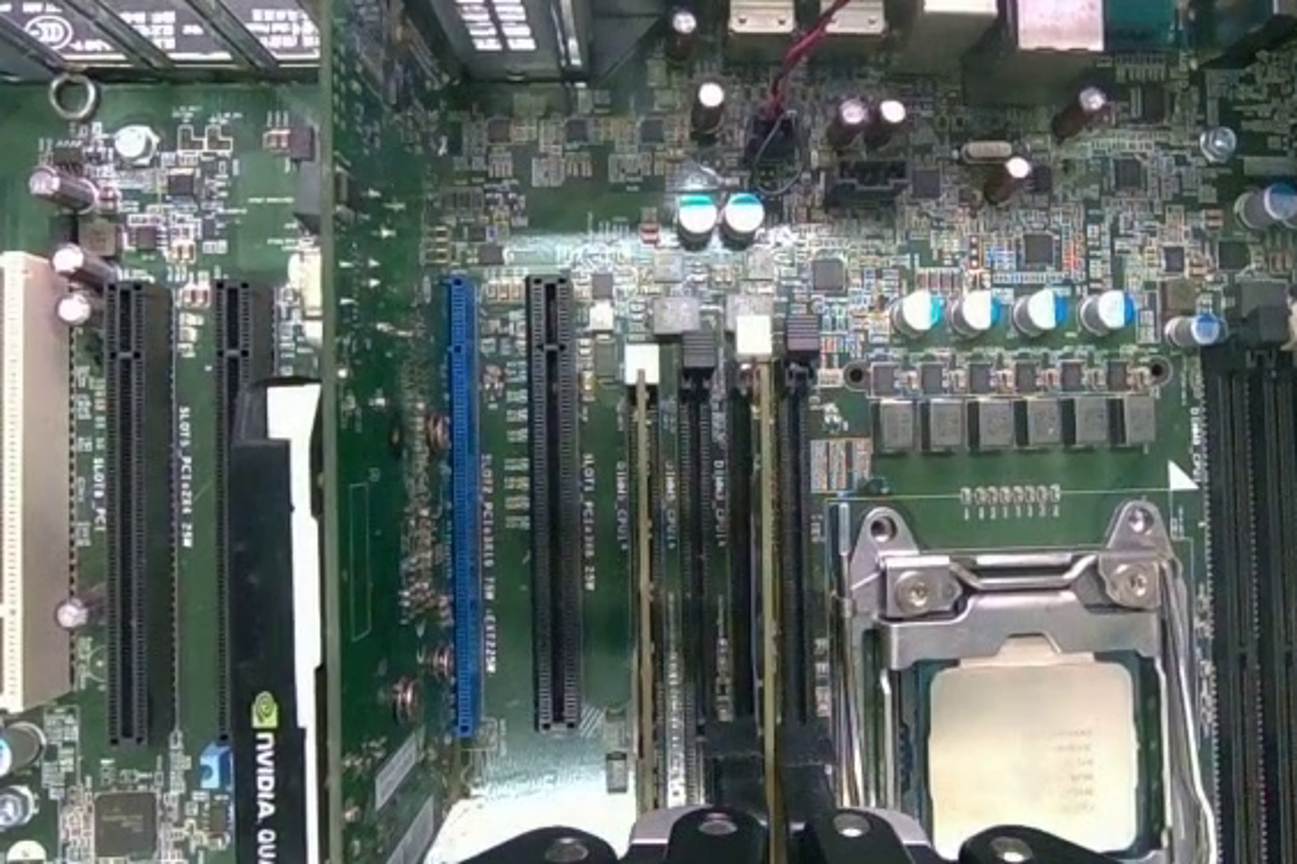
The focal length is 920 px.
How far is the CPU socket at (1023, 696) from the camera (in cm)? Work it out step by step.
True size ≈ 7.5 cm
Opposite edges: (837, 699), (1194, 694)
Size in pixels = √((1194 − 837)² + (699 − 694)²) = 357 px
Distance = focal length × true size ÷ size in pixels = 920 × 7.5 ÷ 357 = 19.3 cm
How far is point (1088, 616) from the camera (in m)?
0.188
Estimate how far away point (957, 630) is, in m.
0.186
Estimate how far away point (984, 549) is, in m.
0.192
